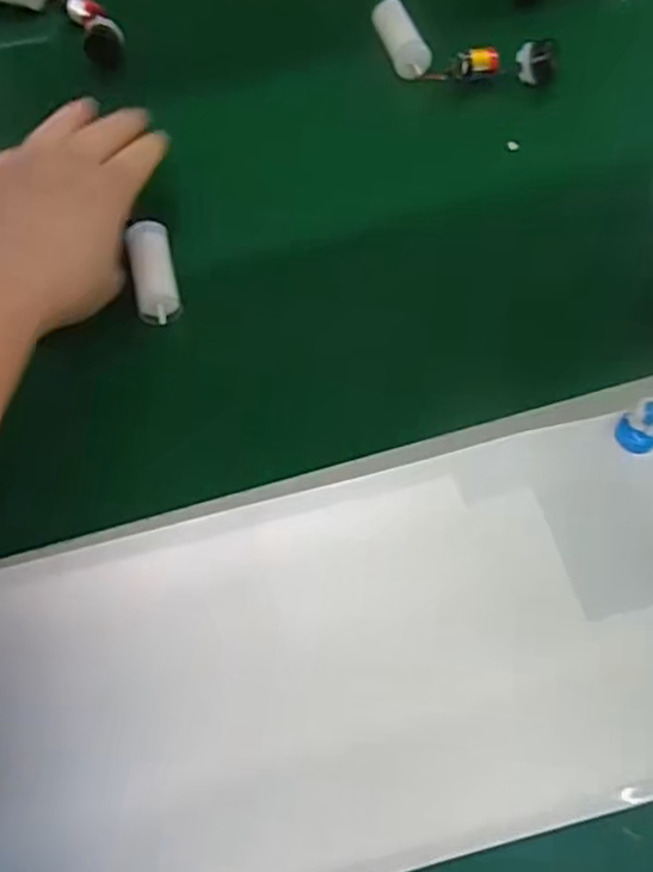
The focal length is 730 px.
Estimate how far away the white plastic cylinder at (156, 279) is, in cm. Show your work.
Edges: (142, 220), (162, 325)
Real size ≈ 5.4 cm
Size in the image = √((162 - 142)² + (325 - 220)²) = 107 px
Distance from the camera = focal length · real size / size in the image = 730 · 5.4 / 107 = 36.8 cm
